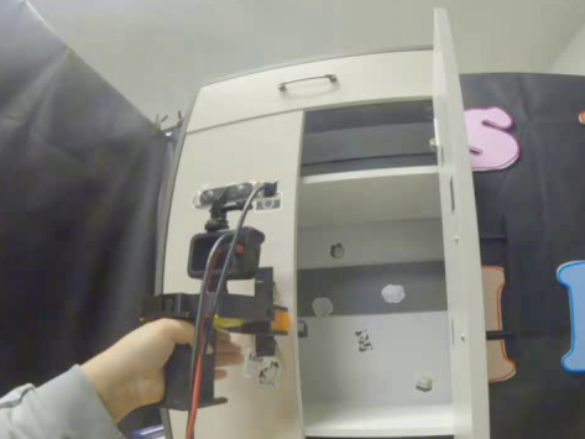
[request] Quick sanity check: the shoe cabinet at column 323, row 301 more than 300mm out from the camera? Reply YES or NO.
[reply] YES
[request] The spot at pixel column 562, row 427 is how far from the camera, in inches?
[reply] 25.9in
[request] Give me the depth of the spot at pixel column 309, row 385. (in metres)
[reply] 0.789m
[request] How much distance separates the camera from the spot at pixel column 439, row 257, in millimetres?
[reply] 842mm
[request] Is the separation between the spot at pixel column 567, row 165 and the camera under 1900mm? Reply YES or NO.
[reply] YES
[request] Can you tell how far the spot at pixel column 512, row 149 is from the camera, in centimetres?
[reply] 93.1cm
